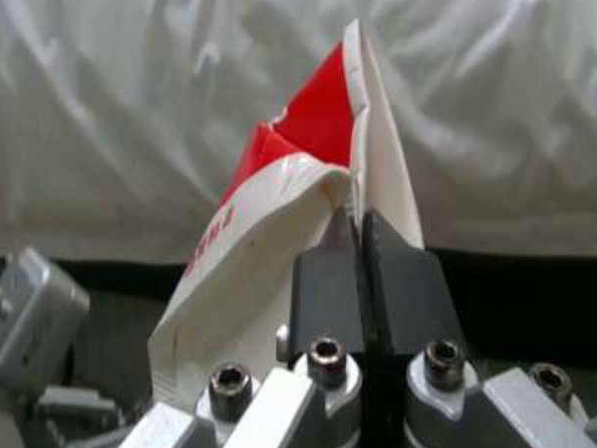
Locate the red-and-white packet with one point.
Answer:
(264, 233)

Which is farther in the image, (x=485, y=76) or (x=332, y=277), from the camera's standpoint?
(x=485, y=76)

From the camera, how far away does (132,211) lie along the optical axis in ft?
1.57

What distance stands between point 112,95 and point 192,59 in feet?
0.26

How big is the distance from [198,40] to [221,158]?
0.263 feet

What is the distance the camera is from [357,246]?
12.8 cm

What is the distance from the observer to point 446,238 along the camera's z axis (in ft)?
1.51

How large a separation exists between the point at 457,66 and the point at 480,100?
30 millimetres

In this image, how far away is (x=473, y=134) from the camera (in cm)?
40.9

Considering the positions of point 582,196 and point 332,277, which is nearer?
point 332,277

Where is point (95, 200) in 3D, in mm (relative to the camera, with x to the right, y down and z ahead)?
(-201, -18, 481)

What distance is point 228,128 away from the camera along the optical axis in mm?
432

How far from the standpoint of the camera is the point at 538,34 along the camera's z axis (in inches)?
15.50

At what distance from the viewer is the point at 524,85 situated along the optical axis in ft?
1.31

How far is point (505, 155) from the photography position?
16.18 inches

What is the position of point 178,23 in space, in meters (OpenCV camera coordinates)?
(-0.105, -0.132, 0.422)
